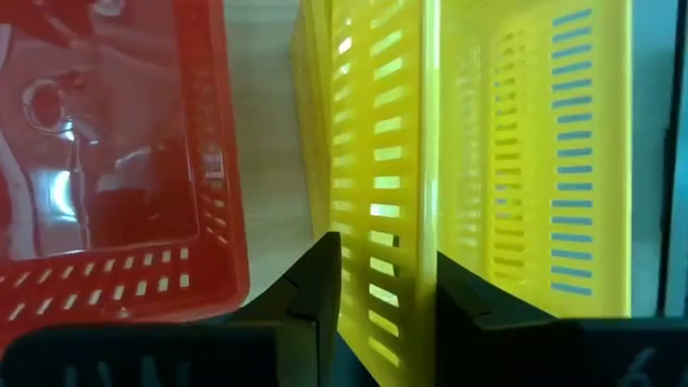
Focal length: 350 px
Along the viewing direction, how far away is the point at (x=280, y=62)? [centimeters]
Roughly 21.9 centimeters
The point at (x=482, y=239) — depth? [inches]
Roughly 8.8 inches
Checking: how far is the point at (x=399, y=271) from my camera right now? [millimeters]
Roughly 81 millimeters
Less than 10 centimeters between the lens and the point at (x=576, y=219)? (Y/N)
N
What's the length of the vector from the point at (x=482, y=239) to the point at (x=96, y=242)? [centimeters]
Roughly 23.0 centimeters
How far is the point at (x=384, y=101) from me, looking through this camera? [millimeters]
Roughly 93 millimeters
